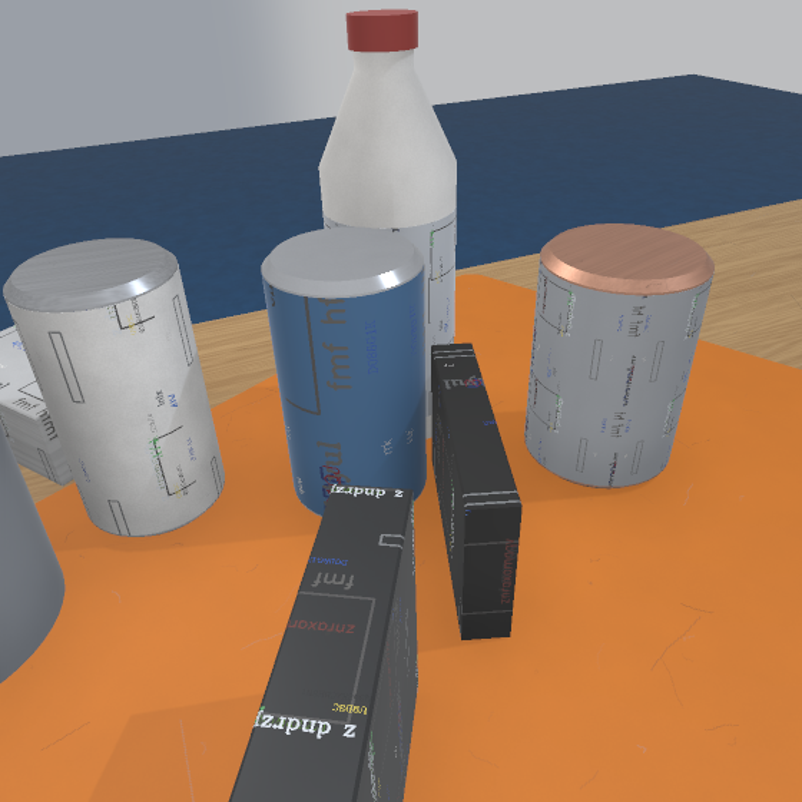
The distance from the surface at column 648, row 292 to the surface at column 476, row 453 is 97 millimeters.
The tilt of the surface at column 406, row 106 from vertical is 26°.
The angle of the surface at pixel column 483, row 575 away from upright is 0°.
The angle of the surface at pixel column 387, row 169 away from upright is 25°.
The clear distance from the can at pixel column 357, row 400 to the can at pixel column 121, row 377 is 34 millimeters.
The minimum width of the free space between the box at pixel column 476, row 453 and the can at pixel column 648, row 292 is 31 millimeters.
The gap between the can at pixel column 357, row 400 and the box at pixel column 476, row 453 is 4 millimeters.
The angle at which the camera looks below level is 34°.
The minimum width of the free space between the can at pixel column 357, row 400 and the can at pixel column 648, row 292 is 55 millimeters.
